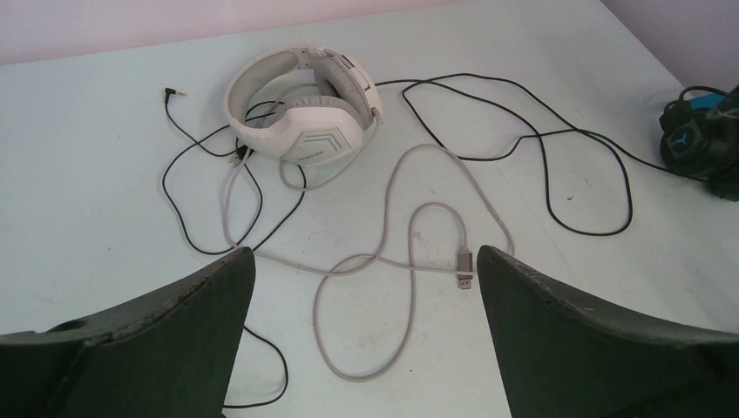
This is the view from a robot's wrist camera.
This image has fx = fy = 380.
How far must the arm move sideways so the gripper is aligned with the white-grey headphones at (314, 134)? Roughly is fine. -> left: 6 centimetres
How much farther forward along the gripper's axis is the white-grey headphones at (314, 134) than the fingertips? Roughly is fine. -> 27 centimetres
